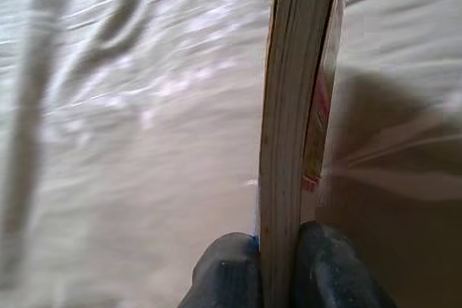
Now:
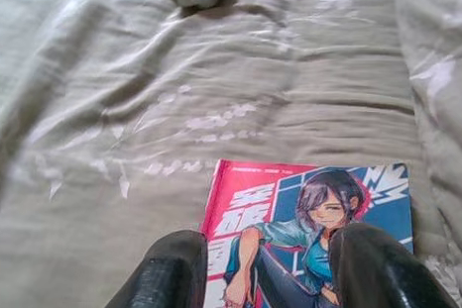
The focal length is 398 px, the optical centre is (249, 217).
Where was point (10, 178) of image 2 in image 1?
[42, 142]
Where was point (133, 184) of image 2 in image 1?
[153, 112]
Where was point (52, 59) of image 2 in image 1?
[41, 10]
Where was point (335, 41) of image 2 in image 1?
out of view
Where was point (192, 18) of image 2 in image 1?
out of view
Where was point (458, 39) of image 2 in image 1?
out of view
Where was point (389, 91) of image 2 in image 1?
out of view
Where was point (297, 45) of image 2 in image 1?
out of view
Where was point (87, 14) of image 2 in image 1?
out of view
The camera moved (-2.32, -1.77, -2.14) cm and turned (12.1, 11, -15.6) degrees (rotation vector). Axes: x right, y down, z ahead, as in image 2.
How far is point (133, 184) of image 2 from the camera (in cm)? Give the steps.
Same point in image 1: (153, 112)
Lens distortion: small
With the camera's turn undone = (153, 112) rotated by (-12.1, -11, 15.6) degrees = (96, 161)
Parallax in x = 96 - 133 = -37 px
Pixels from centre = 96 - 249 = -153 px
Depth = (focal length * move right - pixels from centre * move ahead) / parallax = (398 * (-2.32) - (-153) * (-2.14)) / (-37) = (-923.36 - 327.42) / (-37) = -1250.78 / (-37) = 33.8 cm
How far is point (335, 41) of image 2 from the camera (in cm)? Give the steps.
Same point in image 1: out of view, so can't triangulate
Depth by eye ≈ 43.7 cm
